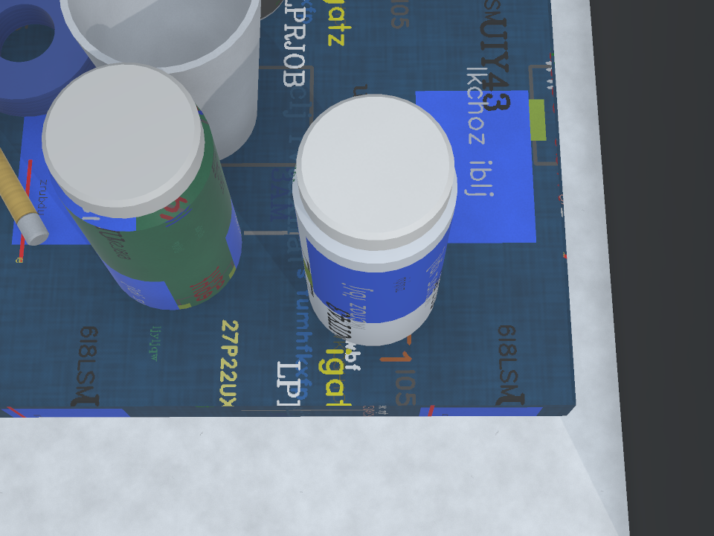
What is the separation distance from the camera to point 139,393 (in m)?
0.517

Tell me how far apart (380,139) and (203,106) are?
0.371ft

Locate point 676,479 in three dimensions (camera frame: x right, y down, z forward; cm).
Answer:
(33.0, 21.9, 117.4)

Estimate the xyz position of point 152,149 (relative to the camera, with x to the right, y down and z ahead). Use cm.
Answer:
(-7.4, -4.3, 41.2)

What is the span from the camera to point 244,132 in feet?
1.780

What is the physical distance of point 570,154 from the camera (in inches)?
60.62

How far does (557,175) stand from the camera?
54.9 cm

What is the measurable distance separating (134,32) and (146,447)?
970 millimetres

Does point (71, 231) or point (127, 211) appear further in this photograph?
point (71, 231)

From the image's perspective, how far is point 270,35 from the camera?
22.59 inches

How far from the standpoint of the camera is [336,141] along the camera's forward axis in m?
0.398

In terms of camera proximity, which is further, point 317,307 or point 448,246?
point 448,246

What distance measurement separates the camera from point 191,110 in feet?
1.366

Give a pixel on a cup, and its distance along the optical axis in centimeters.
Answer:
(180, 43), 54.9 centimeters

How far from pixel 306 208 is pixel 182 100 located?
0.209 ft

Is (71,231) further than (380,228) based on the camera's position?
Yes

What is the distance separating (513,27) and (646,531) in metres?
0.875

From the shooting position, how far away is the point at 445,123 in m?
0.558
